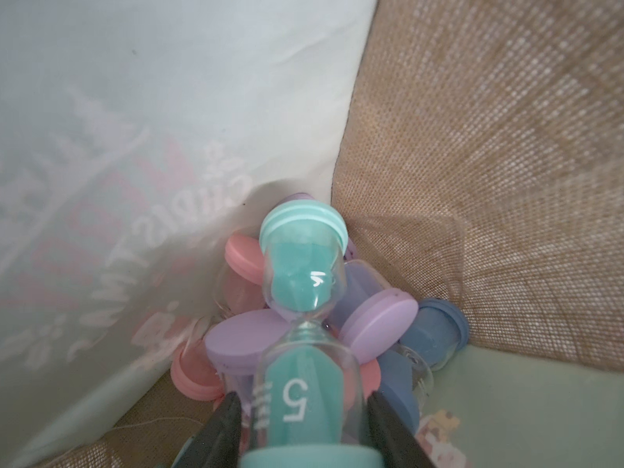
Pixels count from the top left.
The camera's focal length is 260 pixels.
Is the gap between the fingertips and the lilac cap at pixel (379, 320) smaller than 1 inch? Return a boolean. False
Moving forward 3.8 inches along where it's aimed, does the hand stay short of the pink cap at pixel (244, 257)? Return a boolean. False
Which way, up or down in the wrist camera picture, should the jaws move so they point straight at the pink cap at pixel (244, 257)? Up
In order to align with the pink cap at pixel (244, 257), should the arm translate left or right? Left
